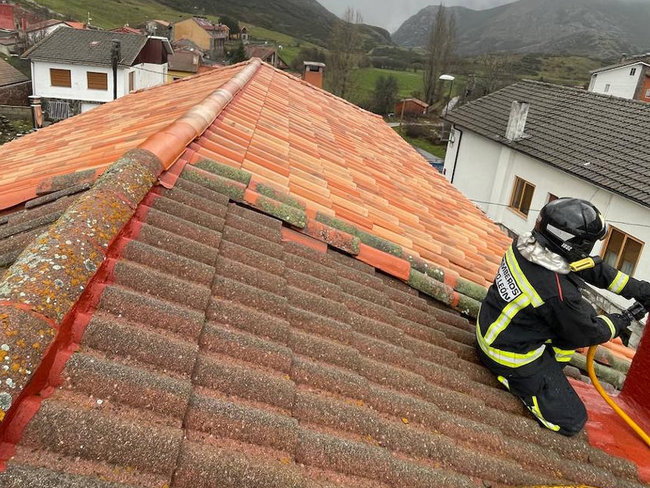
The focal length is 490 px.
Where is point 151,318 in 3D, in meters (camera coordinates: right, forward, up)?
(-0.74, 2.18, -0.32)

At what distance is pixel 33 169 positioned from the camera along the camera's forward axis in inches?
175

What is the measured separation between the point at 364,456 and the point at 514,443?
1.02 metres

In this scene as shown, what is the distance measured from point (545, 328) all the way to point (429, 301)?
1074 millimetres

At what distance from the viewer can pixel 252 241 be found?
3.17 metres

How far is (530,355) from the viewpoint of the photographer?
9.36ft

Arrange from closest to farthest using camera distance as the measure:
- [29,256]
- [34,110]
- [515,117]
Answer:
[29,256]
[515,117]
[34,110]

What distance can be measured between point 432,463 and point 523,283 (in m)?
1.17

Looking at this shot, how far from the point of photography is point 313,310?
2.90 meters

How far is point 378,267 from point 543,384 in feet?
4.83

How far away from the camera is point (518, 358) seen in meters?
2.86

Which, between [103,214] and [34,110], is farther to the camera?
[34,110]

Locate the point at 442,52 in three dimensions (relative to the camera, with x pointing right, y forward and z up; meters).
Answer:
(16.33, 65.90, 26.34)

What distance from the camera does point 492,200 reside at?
18.2m

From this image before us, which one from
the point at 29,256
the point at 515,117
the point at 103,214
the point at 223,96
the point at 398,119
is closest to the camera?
the point at 29,256

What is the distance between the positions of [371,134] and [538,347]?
23.9 ft

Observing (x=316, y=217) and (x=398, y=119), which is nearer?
(x=316, y=217)

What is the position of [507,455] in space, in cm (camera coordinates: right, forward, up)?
(98, 251, -113)

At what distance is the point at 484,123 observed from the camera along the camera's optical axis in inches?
781

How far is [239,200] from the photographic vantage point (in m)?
3.54

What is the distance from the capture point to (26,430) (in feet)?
5.21

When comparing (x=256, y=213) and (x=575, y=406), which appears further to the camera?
(x=256, y=213)

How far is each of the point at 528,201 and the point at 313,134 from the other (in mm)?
12144
